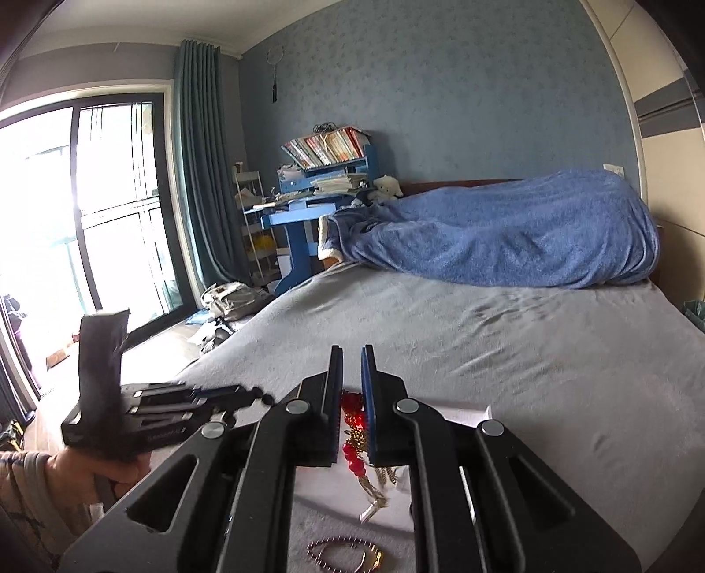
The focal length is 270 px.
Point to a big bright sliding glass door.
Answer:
(88, 212)

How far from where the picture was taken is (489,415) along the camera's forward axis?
28.1cm

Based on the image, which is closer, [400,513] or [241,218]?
[400,513]

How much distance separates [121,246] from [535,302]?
2.387 m

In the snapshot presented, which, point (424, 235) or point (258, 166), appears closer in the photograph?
point (424, 235)

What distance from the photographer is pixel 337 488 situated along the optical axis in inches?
10.03

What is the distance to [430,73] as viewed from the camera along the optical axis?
1303 mm

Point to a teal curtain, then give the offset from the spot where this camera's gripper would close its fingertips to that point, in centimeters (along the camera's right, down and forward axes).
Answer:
[197,168], offset (-115.4, -95.3, 155.5)

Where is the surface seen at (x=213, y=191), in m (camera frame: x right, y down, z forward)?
(-1.065, -0.760, 1.837)

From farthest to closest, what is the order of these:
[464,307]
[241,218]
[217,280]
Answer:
[241,218] → [217,280] → [464,307]

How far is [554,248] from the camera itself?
71.2cm

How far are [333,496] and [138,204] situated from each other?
2235 millimetres

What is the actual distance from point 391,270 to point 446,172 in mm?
939

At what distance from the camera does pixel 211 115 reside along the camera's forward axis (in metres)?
1.663

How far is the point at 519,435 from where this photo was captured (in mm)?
270

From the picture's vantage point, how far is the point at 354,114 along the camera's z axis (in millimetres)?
1659

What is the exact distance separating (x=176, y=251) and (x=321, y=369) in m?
1.923

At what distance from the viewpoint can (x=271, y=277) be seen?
7.517 feet

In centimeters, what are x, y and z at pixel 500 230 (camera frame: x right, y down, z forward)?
(54.0, -20.7, 84.2)
